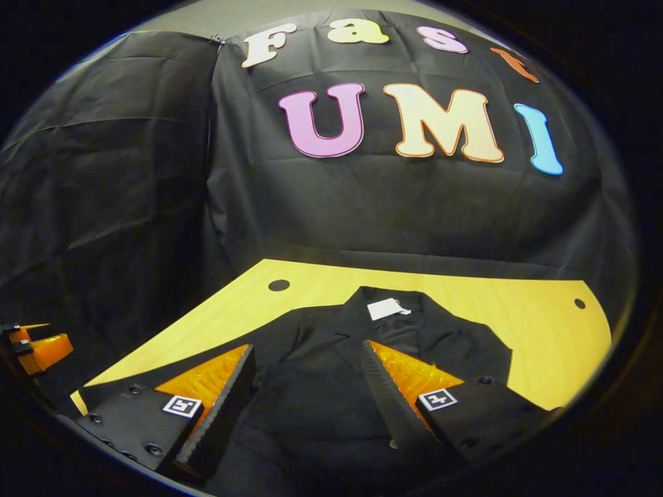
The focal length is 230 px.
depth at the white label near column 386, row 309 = 42.9 cm
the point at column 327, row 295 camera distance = 50.1 cm
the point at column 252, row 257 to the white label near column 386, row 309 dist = 70.7 cm
